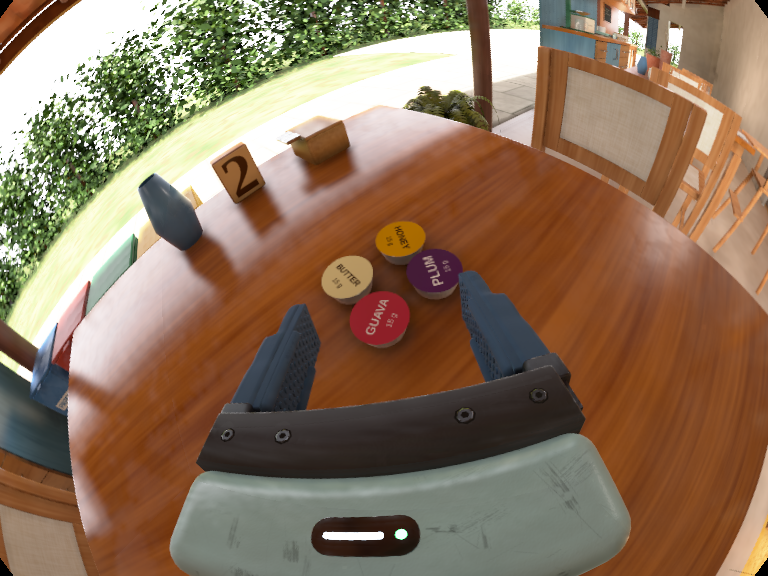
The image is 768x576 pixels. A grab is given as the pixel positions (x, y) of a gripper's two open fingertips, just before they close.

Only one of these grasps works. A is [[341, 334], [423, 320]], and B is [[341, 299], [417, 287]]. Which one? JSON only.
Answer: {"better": "A", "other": "slips"}

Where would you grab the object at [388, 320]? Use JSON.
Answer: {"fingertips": [[332, 339], [434, 313]]}

